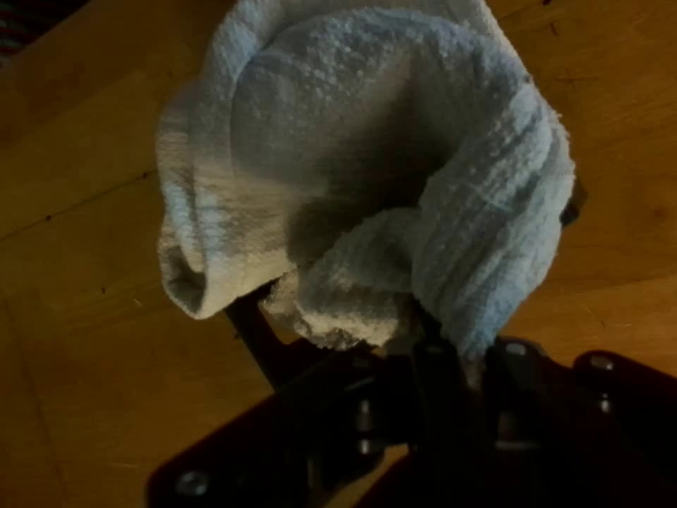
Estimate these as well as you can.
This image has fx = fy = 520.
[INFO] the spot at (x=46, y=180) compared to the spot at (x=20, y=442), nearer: the spot at (x=46, y=180)
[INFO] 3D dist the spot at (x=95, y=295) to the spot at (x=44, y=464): 8 in
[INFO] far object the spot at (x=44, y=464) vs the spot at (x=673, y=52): the spot at (x=44, y=464)
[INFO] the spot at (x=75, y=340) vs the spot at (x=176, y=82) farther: the spot at (x=75, y=340)
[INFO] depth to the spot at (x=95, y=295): 18 in
